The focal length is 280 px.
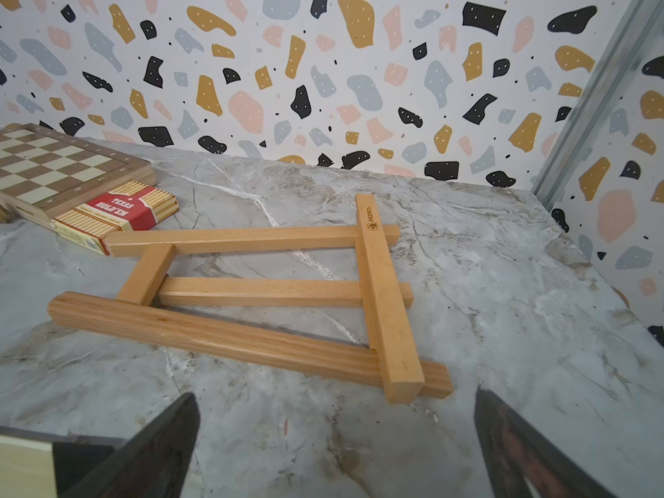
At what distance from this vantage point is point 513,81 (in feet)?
1.258

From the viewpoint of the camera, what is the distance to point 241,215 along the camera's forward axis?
0.344 meters

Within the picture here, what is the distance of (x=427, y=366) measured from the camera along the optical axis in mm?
194

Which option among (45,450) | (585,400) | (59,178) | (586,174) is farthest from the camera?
(586,174)

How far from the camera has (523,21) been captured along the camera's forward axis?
1.139ft

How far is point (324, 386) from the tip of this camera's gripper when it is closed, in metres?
0.112

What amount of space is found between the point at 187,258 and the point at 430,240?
0.267 meters

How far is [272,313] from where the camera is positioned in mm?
243

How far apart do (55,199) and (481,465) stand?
1.393 feet

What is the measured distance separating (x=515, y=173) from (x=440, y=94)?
7.02 inches

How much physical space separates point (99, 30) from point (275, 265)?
43.6 cm

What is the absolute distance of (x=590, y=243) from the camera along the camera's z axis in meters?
0.375

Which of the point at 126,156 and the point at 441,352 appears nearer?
the point at 441,352

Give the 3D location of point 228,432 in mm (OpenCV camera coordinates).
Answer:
(-64, 106, 175)

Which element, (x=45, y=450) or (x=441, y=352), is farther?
(x=441, y=352)

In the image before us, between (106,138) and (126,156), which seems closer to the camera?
(126,156)

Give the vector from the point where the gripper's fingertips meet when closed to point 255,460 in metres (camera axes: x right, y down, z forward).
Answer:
(-0.048, 0.065, 0.069)

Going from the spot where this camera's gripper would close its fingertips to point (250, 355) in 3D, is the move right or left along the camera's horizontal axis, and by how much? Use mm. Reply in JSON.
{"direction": "left", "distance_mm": 57}

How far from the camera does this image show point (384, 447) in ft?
0.567

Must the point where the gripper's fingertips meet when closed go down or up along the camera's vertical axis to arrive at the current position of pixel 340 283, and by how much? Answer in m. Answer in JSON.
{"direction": "up", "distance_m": 0.021}

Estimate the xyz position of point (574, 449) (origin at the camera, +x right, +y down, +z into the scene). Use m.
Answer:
(0.157, 0.121, 0.178)

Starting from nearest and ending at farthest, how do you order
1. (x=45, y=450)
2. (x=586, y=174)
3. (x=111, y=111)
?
(x=45, y=450) → (x=586, y=174) → (x=111, y=111)

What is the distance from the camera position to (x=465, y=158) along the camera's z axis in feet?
1.478

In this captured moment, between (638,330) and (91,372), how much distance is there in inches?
17.78

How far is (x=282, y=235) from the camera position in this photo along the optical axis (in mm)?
280

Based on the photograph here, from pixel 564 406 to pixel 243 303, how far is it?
25.5cm

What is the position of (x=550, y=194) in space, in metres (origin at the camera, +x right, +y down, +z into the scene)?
(0.349, -0.080, 0.437)
